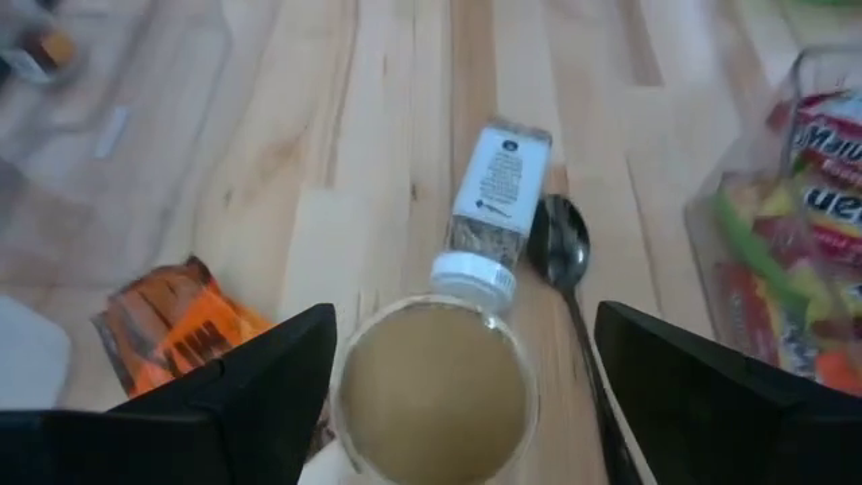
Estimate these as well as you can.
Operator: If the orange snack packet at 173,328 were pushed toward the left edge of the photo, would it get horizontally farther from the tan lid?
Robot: yes
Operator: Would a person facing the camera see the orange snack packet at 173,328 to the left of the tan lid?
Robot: no
